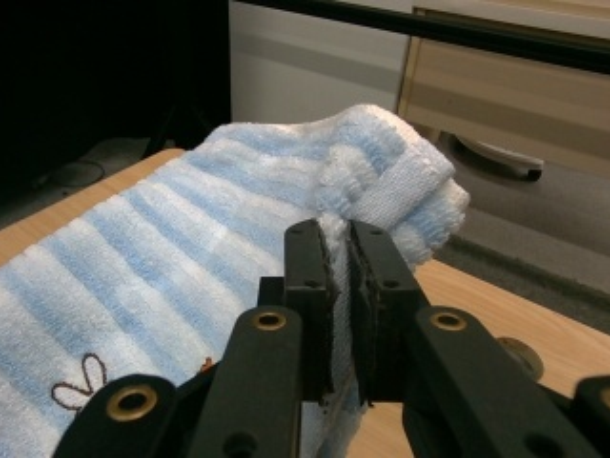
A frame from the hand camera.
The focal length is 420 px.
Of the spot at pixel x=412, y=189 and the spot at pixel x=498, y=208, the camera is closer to the spot at pixel x=412, y=189.
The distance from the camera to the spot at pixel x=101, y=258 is sixteen centimetres.
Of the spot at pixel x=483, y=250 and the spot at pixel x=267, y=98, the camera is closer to the spot at pixel x=483, y=250.
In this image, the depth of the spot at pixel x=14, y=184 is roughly one hundred forty-one centimetres.
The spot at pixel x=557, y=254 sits one hundred forty-one centimetres from the camera.
